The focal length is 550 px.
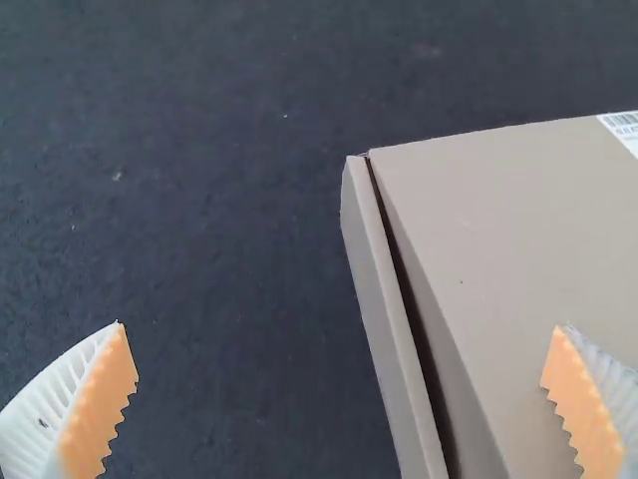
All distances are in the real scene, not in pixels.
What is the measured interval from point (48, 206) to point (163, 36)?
0.12m

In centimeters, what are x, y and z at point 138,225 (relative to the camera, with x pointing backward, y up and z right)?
(-26.1, 1.2, -10.4)

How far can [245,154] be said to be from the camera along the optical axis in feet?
0.90

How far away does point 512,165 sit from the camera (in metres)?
0.18

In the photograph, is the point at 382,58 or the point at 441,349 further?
the point at 382,58

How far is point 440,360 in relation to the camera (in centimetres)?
15.9

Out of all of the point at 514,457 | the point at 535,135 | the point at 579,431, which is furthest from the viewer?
the point at 535,135

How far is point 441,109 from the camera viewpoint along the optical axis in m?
0.28

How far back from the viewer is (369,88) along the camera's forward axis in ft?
0.94

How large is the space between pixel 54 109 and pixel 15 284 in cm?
10.6

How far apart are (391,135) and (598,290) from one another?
154mm

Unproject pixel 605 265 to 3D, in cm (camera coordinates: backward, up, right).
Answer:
(-16.1, -0.5, 8.5)

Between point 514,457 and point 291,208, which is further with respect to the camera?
point 291,208

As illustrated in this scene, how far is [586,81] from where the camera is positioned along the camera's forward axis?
29.7 cm

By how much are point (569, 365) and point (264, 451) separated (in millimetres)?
168

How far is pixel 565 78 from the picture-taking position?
0.30 m

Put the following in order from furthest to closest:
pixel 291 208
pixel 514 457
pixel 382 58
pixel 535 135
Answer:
pixel 382 58 > pixel 291 208 > pixel 535 135 > pixel 514 457

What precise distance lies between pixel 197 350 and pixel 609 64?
0.30m

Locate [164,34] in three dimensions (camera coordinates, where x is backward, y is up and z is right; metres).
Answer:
(-0.290, 0.128, -0.107)

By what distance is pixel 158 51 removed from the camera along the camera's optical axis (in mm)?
286

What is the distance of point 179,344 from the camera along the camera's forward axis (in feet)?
0.81

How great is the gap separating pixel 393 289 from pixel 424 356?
23 mm

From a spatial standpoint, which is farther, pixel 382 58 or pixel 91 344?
pixel 382 58
